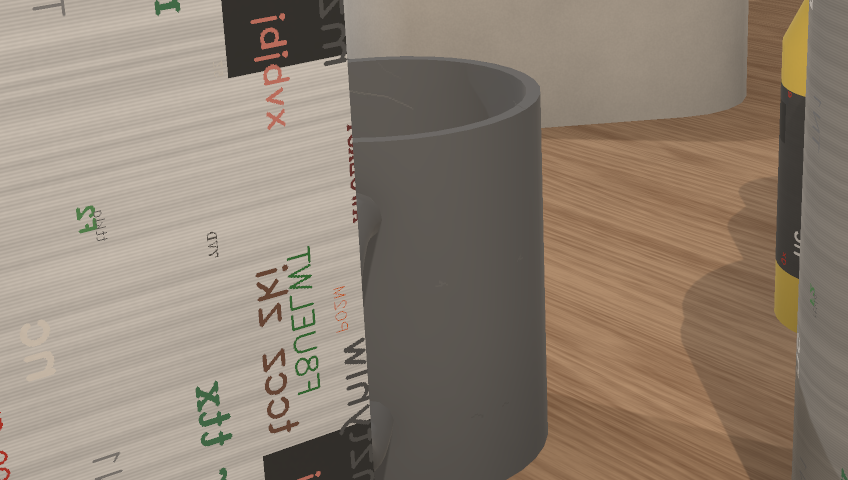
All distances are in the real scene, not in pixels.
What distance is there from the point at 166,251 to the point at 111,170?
1.3cm

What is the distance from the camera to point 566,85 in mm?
592

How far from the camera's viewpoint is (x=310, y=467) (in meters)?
0.209

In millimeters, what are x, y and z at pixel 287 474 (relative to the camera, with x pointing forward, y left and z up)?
(207, 18, -30)

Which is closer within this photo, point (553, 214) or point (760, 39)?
point (553, 214)

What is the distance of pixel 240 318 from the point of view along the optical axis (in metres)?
0.197

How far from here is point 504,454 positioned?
345 millimetres

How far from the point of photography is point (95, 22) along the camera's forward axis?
6.92 inches

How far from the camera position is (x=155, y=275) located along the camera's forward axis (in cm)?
18.8

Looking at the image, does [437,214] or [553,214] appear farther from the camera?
[553,214]

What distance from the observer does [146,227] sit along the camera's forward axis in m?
0.186

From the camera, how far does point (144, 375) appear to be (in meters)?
0.191

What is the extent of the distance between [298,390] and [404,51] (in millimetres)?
390

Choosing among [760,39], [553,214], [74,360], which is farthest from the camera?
[760,39]

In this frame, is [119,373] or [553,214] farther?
[553,214]

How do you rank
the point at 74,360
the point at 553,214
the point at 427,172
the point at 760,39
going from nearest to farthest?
the point at 74,360 < the point at 427,172 < the point at 553,214 < the point at 760,39

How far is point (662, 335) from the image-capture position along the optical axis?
41.5cm

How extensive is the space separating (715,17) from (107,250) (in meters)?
0.441

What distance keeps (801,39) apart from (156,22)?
0.244 m

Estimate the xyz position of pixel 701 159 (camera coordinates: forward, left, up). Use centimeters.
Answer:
(55.2, -9.5, 2.8)

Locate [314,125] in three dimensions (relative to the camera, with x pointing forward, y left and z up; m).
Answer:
(0.195, 0.013, 0.014)

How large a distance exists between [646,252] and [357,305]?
27.5cm

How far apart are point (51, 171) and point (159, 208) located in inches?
0.56
